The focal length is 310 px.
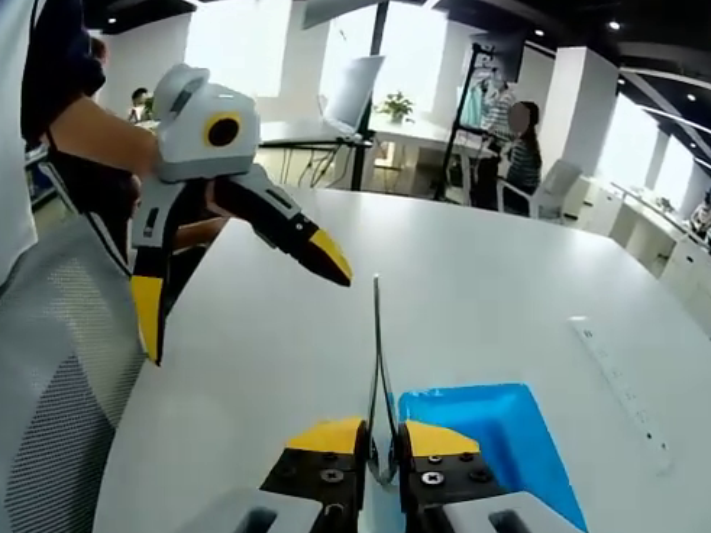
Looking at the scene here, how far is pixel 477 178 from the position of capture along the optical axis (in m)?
2.210

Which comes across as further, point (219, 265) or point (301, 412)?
point (219, 265)

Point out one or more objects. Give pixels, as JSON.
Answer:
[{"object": "tweezers", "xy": [378, 364]}]

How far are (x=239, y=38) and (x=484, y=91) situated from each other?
11.866 feet

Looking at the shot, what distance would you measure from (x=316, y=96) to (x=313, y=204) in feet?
12.513

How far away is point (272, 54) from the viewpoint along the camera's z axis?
3382 millimetres

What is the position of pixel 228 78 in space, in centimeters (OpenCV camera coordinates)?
(-186.8, -266.5, 349.4)

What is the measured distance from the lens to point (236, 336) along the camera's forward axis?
31.2 cm

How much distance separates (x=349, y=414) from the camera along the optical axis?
0.816 feet

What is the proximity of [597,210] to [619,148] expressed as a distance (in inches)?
87.80

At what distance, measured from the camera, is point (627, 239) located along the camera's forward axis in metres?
2.124

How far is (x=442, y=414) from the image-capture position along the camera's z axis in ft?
0.749

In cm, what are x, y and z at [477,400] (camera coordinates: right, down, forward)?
(10.2, 11.3, 22.7)

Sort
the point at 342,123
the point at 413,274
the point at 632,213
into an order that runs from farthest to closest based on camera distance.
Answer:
the point at 632,213 > the point at 342,123 > the point at 413,274

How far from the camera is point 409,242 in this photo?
0.543 meters

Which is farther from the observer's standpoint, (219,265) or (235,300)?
(219,265)

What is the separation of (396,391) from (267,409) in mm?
123

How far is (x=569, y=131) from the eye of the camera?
2.933 meters
